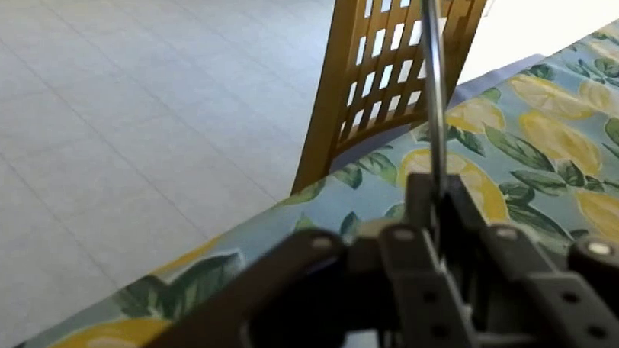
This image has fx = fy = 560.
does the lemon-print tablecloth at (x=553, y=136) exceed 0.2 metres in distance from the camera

yes

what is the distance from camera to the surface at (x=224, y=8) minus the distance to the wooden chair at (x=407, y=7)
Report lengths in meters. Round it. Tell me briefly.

By about 1.4 metres.

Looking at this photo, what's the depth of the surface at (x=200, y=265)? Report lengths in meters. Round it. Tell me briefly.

It's roughly 0.3 metres from the lens.

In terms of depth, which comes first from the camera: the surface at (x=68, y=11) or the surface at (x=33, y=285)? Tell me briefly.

The surface at (x=33, y=285) sits closer.

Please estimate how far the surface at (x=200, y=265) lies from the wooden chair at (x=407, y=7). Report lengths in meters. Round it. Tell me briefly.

It's about 0.6 metres.

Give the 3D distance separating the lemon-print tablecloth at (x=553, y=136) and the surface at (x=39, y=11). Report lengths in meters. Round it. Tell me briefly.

About 1.8 metres.

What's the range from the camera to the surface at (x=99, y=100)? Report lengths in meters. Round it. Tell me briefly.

Roughly 1.6 metres from the viewpoint.

